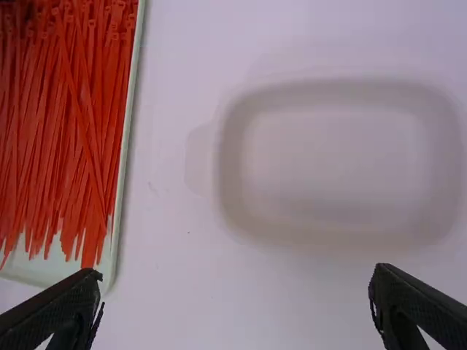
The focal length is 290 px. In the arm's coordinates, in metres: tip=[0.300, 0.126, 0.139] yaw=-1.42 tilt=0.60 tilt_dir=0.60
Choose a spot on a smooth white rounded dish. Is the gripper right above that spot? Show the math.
Smooth white rounded dish: at (219, 175)
Spot straight below the gripper: (290, 230)
Offset right in the picture ~ -0.056 m
Offset up in the picture ~ 0.049 m
Picture right, in the arm's axes = (cos(yaw), sin(yaw)) = (cos(-1.42), sin(-1.42)) = (0.150, -0.989)
Picture up, in the arm's axes = (-sin(yaw), cos(yaw)) = (0.989, 0.150)
Move = offset right * picture right + offset up * picture up = -0.056 * (0.150, -0.989) + 0.049 * (0.989, 0.150) = (0.040, 0.063) m
Goal = tip + move = (0.300, 0.126) + (0.040, 0.063) = (0.340, 0.189) m
Length of the move = sqrt(0.040**2 + 0.063**2) = 0.075 m
Lined up (within 0.02 m)? 0.075 >= 0.02, so no
